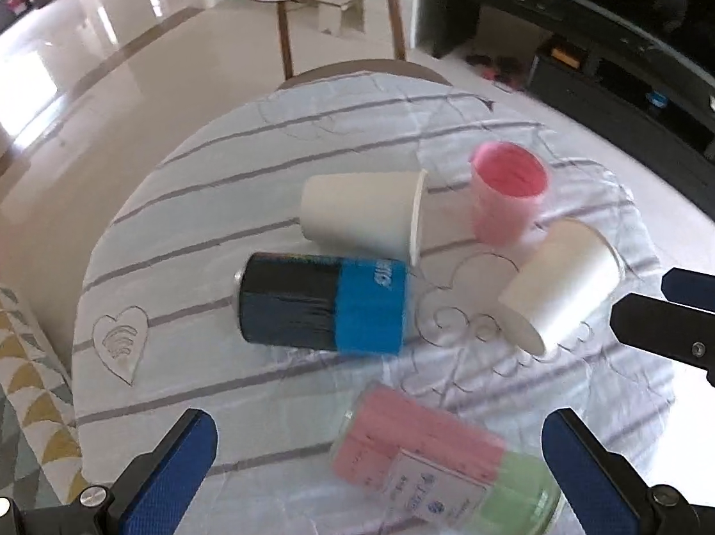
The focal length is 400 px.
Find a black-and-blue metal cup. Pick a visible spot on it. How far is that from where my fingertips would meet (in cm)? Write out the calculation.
Where the fingertips would meet: pixel (375, 401), depth ~ 13.1 cm
Black-and-blue metal cup: pixel (325, 303), depth ~ 23.5 cm
Forward = object depth - fingertip depth = 23.5 - 13.1 = 10.4 cm
Right of the fingertips ~ -3.0 cm
Down from the fingertips ~ -3.2 cm
Distance = sqrt(forward**2 + right**2 + down**2) = sqrt(10.4**2 + (-3.0)**2 + (-3.2)**2) = 11.3 cm
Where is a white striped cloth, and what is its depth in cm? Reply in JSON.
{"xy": [194, 236], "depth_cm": 31.9}
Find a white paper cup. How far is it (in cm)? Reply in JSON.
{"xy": [365, 217], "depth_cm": 26.5}
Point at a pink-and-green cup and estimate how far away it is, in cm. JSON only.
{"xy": [443, 476], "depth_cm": 18.9}
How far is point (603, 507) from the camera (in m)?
0.07
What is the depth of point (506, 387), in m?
0.27
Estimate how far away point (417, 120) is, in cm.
37.4
